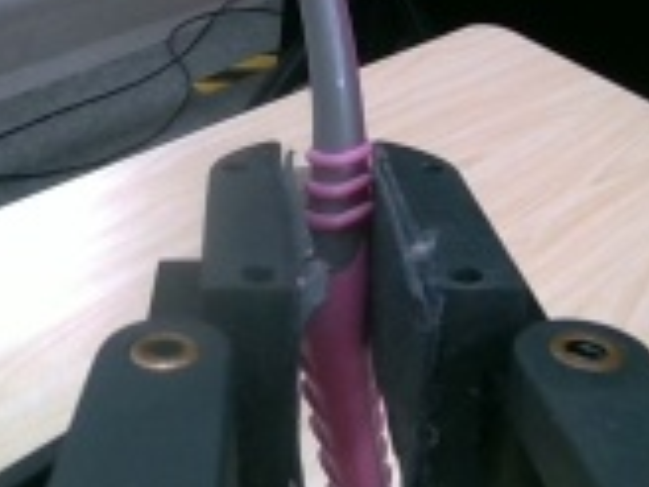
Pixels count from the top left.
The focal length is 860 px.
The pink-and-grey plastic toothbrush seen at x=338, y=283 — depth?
Around 3.8 in.

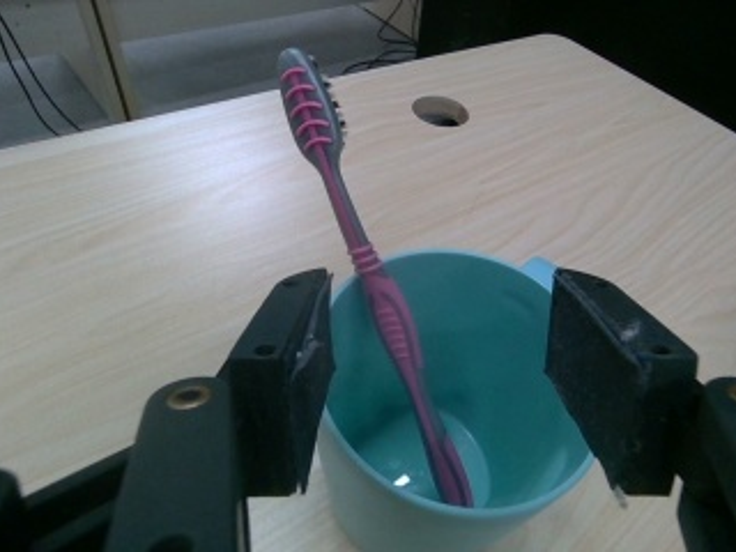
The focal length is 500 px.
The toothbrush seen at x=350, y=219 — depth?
Around 5.7 in.

